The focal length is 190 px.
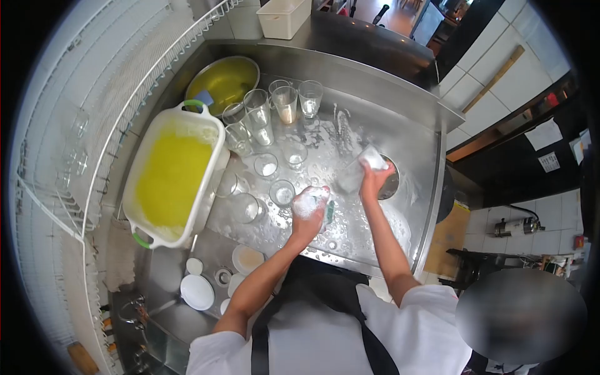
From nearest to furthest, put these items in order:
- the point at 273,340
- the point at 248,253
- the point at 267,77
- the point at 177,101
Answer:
the point at 273,340 < the point at 177,101 < the point at 267,77 < the point at 248,253

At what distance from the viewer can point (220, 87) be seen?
0.70m

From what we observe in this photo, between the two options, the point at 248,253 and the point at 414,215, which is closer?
the point at 414,215

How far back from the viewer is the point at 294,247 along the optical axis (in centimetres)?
36.5

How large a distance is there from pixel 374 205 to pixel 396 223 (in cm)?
25.8

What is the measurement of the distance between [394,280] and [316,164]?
1.534 ft

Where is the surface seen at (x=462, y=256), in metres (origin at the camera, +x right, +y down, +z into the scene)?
(1.714, 0.687, 1.461)

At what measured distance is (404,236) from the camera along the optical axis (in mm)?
652

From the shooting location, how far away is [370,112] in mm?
733

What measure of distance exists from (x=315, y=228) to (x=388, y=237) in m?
0.22

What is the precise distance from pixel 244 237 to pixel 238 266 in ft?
1.31

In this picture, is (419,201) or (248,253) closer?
(419,201)

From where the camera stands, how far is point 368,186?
482mm

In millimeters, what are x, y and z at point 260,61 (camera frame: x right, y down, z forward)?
(-231, -704, 826)

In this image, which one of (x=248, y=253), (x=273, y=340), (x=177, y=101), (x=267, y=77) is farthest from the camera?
(x=248, y=253)

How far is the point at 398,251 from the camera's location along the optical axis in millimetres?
434

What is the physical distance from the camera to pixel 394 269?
1.345 ft

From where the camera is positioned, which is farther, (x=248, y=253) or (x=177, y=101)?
(x=248, y=253)

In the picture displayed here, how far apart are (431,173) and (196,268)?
1307 millimetres

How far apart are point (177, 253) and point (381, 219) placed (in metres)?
1.08

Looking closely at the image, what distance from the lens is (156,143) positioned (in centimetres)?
51.0

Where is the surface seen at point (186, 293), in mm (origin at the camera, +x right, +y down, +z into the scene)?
(-728, 627, 910)

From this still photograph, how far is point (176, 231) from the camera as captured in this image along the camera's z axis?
49.4 cm
